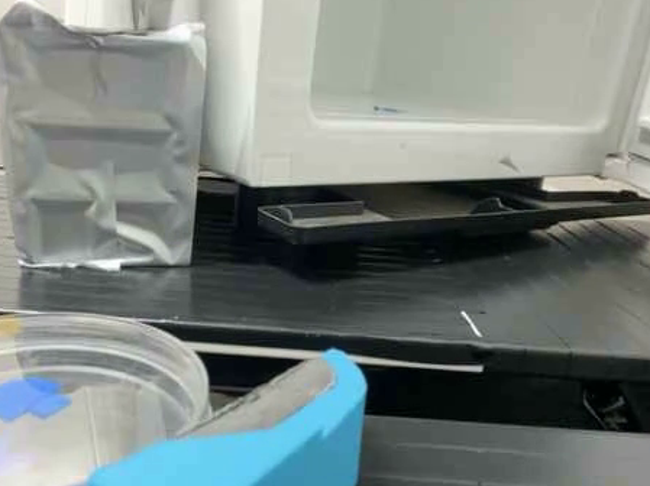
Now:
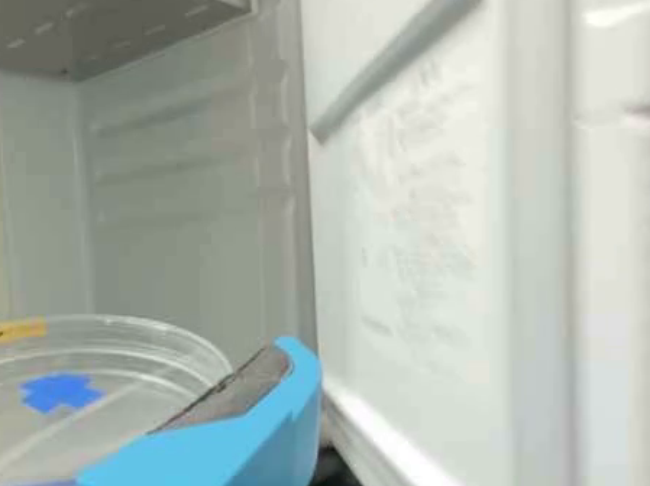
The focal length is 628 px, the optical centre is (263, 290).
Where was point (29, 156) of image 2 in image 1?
out of view
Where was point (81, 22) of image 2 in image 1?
out of view
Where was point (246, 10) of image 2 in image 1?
out of view
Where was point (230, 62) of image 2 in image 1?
out of view
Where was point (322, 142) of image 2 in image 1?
out of view
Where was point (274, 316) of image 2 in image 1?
[599, 52]
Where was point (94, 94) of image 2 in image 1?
out of view
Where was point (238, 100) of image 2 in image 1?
out of view
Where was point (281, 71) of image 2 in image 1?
out of view
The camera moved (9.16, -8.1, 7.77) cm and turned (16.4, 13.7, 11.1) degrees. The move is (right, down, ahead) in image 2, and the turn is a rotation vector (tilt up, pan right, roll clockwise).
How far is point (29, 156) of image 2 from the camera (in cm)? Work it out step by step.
Match in image 1: out of view, so can't triangulate
Estimated depth ≈ 59.1 cm
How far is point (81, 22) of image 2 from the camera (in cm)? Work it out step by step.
Match in image 1: out of view, so can't triangulate
Estimated depth ≈ 46.6 cm
